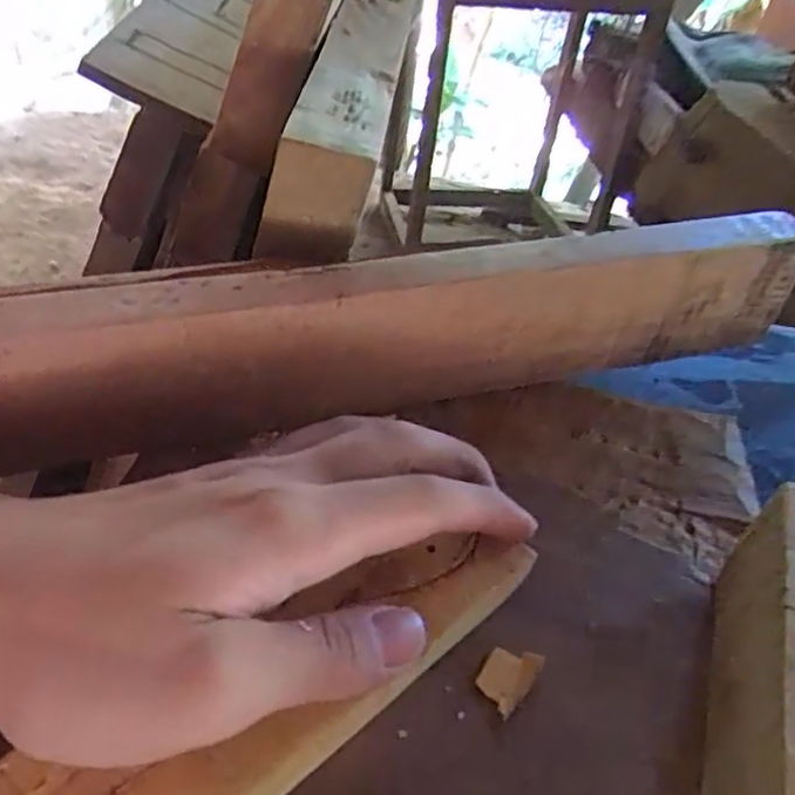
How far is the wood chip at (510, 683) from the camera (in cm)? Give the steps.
Edges: (540, 654), (503, 719)
Real span ≈ 2.1 cm
Apparent span = √((540 − 503)² + (719 − 654)²) = 75 px
Focal length ≈ 750 px
Distance = focal length × real span ÷ apparent span = 750 × 2.1 ÷ 75 = 21.0 cm
